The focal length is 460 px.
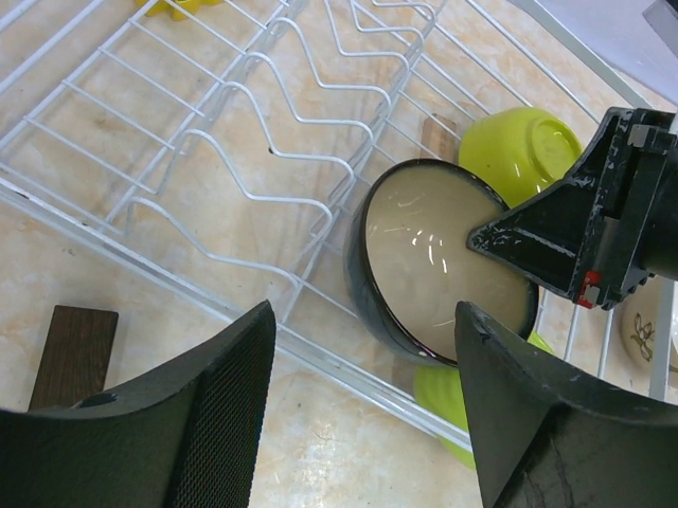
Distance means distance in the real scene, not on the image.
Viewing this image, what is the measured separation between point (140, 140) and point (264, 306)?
0.664ft

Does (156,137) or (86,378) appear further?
(156,137)

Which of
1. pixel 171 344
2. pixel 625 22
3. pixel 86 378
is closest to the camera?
pixel 86 378

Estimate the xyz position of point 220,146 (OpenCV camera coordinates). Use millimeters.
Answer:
(-79, -72, 311)

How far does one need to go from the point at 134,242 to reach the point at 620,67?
2.092 ft

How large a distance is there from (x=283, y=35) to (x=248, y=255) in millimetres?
183

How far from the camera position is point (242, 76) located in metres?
0.34

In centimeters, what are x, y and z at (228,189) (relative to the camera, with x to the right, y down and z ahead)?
(-7.3, -4.3, 30.9)

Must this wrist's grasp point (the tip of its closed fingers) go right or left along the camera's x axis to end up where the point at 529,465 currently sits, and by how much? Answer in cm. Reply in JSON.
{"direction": "right", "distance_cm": 2.6}

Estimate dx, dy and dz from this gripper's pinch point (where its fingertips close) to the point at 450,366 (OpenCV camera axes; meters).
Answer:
(0.047, 0.037, 0.075)

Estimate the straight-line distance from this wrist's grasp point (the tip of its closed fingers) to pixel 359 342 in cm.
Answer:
17.5

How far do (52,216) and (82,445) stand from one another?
253 mm

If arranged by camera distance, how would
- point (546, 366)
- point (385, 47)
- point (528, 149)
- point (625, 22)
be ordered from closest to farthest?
1. point (546, 366)
2. point (528, 149)
3. point (385, 47)
4. point (625, 22)

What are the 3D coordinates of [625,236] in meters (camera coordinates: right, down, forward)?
(0.136, -0.008, 0.207)

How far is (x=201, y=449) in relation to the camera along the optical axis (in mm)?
83

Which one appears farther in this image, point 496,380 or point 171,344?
point 171,344

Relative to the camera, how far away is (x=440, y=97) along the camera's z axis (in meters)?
0.42

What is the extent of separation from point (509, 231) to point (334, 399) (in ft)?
0.51

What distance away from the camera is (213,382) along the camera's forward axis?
0.292ft

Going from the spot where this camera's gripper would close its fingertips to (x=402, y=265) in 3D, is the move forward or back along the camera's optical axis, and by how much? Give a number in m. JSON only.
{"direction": "forward", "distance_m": 0.121}

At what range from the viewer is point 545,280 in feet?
0.84

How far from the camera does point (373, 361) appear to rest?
319 mm

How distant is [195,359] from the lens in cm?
9.8

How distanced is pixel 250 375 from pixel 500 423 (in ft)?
0.20

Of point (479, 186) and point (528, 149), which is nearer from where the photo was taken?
point (479, 186)

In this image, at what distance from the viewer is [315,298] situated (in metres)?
0.31

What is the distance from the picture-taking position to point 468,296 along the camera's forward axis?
28.0 cm
